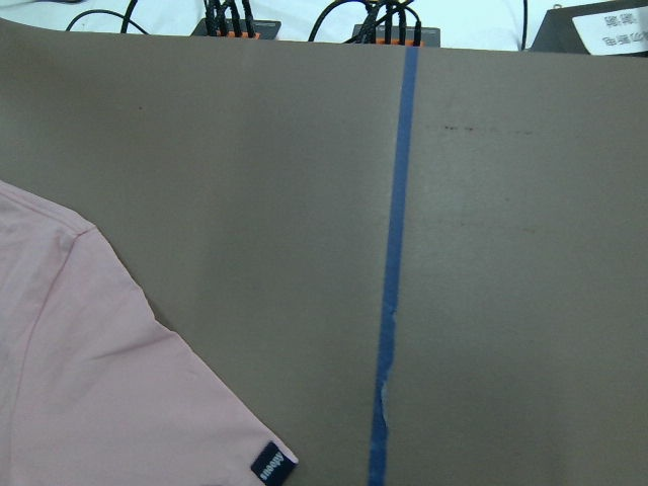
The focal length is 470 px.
<question>Distance of the dark label at (x=271, y=469) from the lens?</question>
<answer>~0.279 m</answer>
<question>how far away is the spot at (x=463, y=392) from the camera in this shot</question>
<answer>~0.289 m</answer>
<question>Please tell me the depth of the spot at (x=538, y=239) as seen from the camera.</question>
<answer>~0.323 m</answer>
<question>I'd like to know the distance between the spot at (x=253, y=333) and the dark label at (x=271, y=469).</question>
<answer>~0.083 m</answer>
<question>What's the camera depth reading for the spot at (x=296, y=325)?</question>
<answer>~0.311 m</answer>
<question>Which of the spot at (x=566, y=388) and the spot at (x=296, y=102) is at the front, depth-wise?</question>
<answer>the spot at (x=566, y=388)</answer>
<question>the depth at the spot at (x=223, y=466)?</question>
<answer>~0.282 m</answer>
